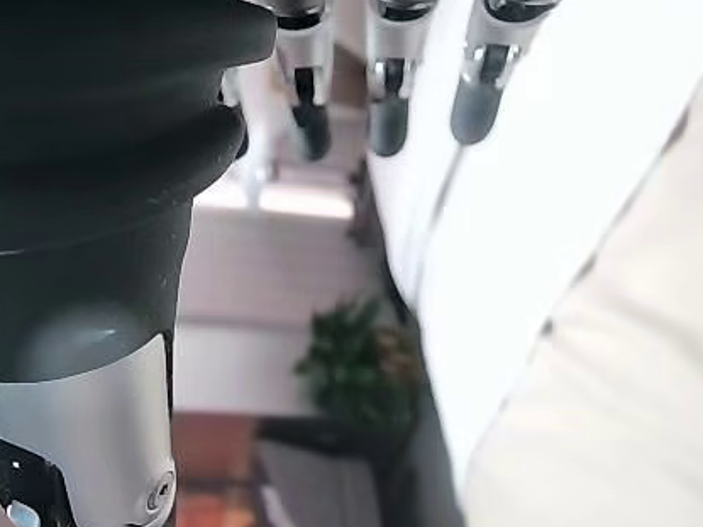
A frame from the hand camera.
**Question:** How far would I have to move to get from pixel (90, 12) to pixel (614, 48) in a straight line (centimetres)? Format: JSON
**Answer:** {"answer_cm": 62.9}

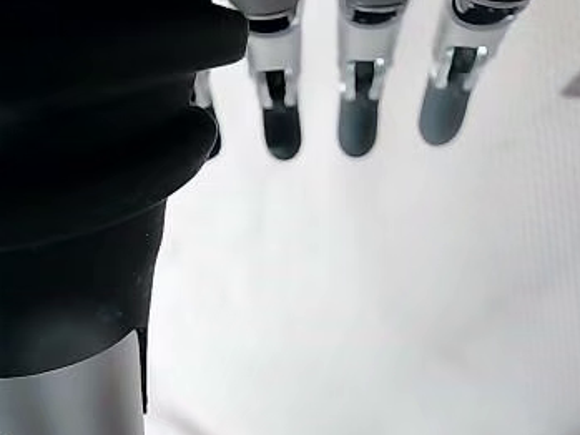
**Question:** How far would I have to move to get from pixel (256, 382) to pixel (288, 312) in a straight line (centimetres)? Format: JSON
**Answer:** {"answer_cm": 5.8}

